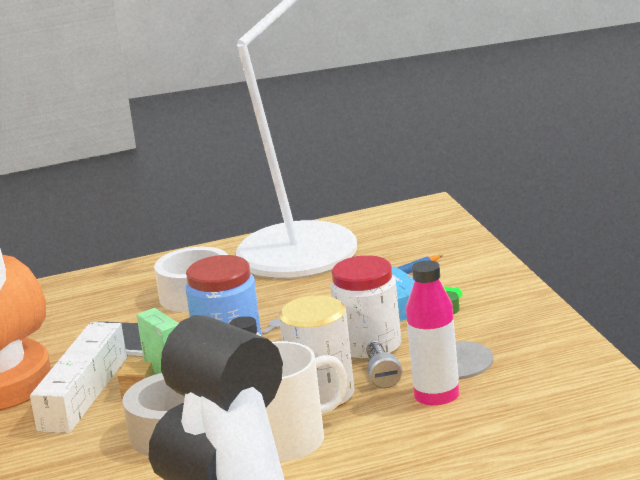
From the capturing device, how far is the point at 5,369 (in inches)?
79.77

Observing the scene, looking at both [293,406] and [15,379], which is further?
[15,379]

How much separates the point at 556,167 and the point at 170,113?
1.285 metres

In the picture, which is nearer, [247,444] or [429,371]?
[247,444]

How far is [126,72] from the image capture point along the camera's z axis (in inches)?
210.03

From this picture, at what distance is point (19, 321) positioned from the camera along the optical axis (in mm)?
2014

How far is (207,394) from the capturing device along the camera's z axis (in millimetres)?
1496

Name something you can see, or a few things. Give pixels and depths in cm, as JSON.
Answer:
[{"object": "bolt", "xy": [382, 366], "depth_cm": 195.3}, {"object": "bottle", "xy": [431, 337], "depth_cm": 188.5}]

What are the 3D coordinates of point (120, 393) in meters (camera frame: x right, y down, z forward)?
(-0.229, 0.176, 2.003)

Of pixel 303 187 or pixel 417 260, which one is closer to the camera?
pixel 417 260

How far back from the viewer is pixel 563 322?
2.071m

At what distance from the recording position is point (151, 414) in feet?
6.121

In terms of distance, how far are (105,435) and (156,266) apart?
347mm

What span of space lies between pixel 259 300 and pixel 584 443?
551mm

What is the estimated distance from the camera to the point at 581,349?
6.574ft

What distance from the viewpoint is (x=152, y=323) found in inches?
78.53

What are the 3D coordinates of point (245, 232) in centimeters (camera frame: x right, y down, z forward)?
(-18.3, -1.8, 429.7)

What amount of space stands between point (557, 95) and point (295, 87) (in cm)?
81.6
